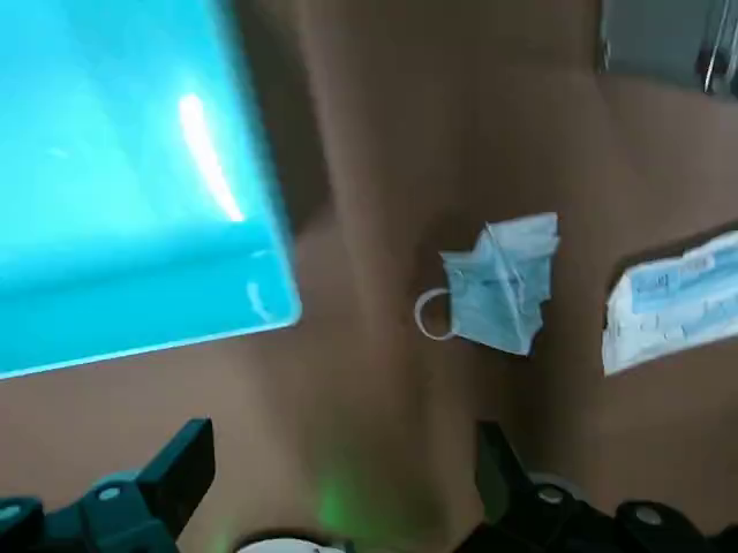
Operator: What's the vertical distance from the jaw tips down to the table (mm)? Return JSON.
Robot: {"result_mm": 242}
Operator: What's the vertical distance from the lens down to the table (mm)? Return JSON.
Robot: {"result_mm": 351}
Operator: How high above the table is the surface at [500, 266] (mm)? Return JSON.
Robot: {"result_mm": 17}
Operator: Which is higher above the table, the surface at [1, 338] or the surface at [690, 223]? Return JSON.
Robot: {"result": "surface at [1, 338]"}
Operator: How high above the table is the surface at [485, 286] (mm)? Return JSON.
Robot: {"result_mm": 16}
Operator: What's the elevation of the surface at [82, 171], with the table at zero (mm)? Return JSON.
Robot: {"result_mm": 0}
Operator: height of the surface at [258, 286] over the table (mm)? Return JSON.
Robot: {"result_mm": 54}
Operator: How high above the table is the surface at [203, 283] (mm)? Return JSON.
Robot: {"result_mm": 36}
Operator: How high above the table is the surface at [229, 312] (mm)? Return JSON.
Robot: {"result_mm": 80}
